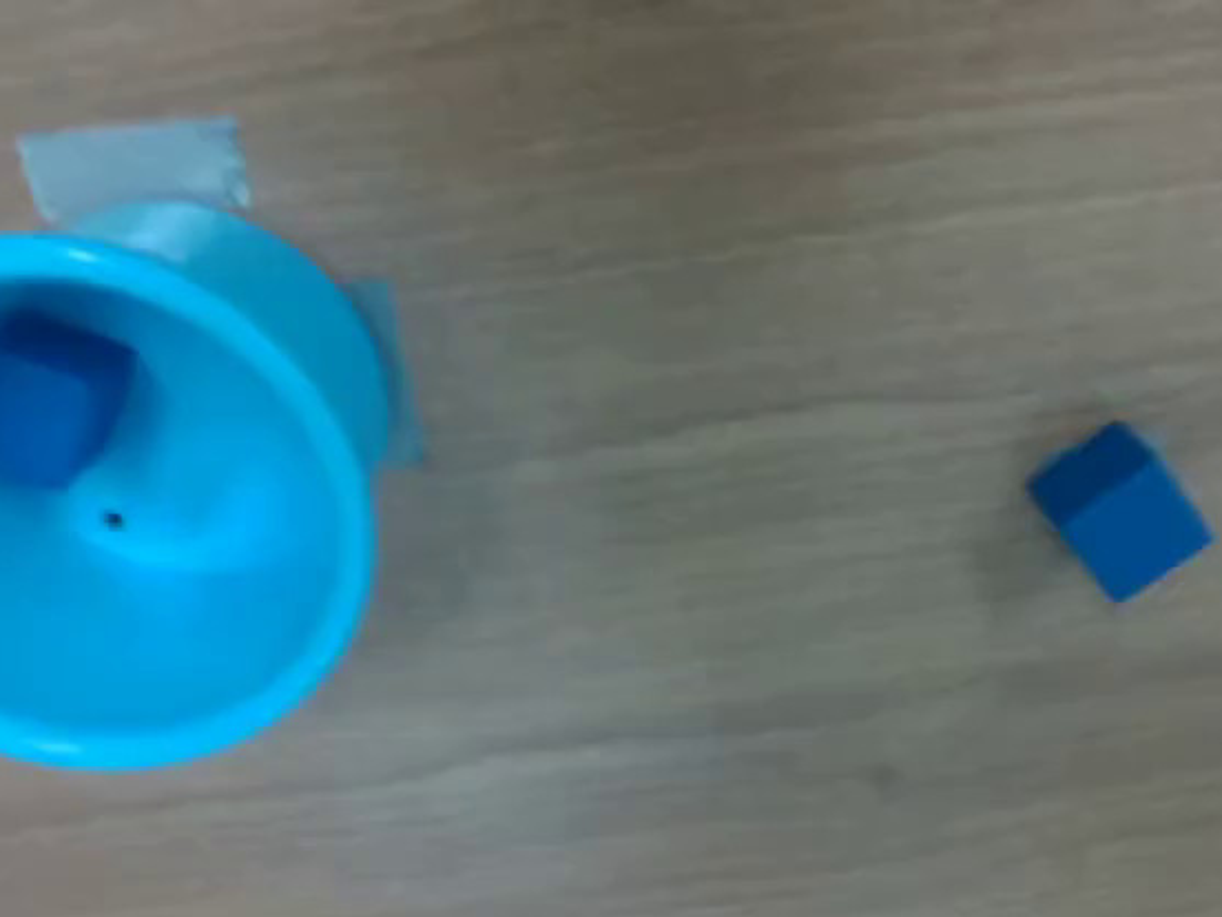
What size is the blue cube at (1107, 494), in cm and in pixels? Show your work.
True span ≈ 3.4 cm
Edge pixels: (1075, 448), (1163, 573)
Span in pixels = √((1163 − 1075)² + (573 − 448)²) = 153 px
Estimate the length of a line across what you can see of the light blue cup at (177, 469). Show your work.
True span ≈ 10.8 cm
Edge pixels: (177, 202), (177, 760)
Span in pixels = 760 − 202 = 558 px
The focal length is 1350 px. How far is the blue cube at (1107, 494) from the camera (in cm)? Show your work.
Distance from the camera = focal length × true span / span in pixels = 1350 × 3.4 / 153 = 30.0 cm
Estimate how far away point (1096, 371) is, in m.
0.305
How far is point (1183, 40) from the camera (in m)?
0.276
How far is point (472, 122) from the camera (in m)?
0.277
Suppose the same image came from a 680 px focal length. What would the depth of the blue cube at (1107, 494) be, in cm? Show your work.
Distance from the camera = focal length × true span / span in pixels = 680 × 3.4 / 153 = 15.1 cm
